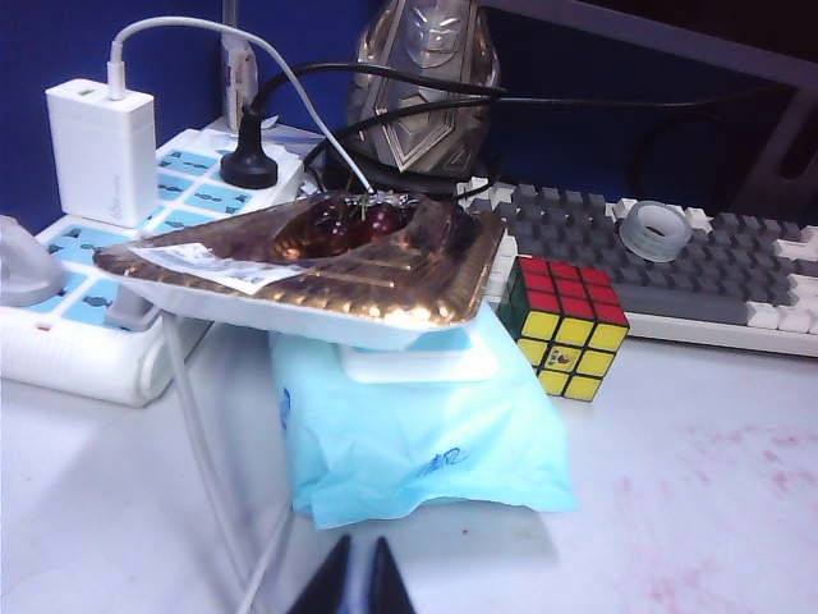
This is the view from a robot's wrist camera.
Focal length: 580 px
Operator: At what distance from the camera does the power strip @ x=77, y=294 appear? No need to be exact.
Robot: 11 inches
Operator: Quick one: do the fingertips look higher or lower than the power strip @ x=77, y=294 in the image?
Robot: lower
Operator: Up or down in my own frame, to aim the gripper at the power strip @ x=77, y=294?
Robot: down
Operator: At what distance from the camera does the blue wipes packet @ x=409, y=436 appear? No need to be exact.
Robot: 9 inches
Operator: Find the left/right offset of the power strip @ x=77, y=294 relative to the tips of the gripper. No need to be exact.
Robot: 6 inches to the left
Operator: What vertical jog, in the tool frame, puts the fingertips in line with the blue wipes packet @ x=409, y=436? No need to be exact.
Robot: 3 inches down
